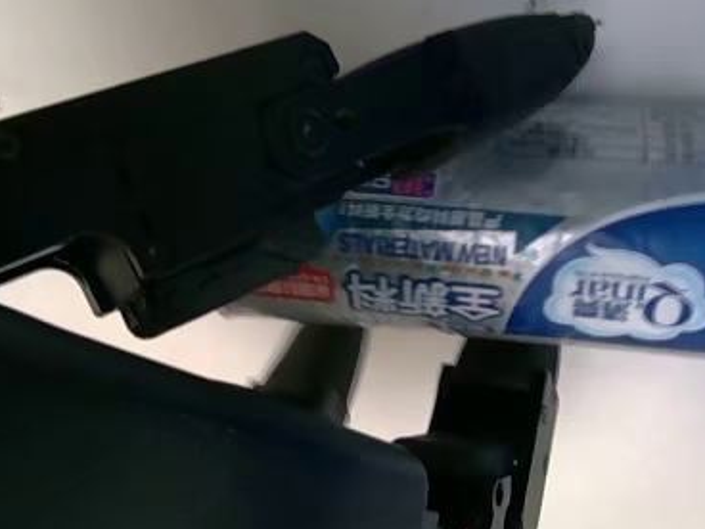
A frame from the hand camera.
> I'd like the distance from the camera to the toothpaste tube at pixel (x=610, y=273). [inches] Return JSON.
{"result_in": 4.9}
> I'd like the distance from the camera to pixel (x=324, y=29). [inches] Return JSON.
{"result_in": 6.3}
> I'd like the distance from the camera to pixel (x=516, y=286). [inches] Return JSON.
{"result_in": 5.1}
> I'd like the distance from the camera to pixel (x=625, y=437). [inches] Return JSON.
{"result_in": 9.5}
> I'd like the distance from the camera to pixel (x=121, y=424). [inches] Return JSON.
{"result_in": 2.5}
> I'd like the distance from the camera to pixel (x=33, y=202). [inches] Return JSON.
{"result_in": 2.9}
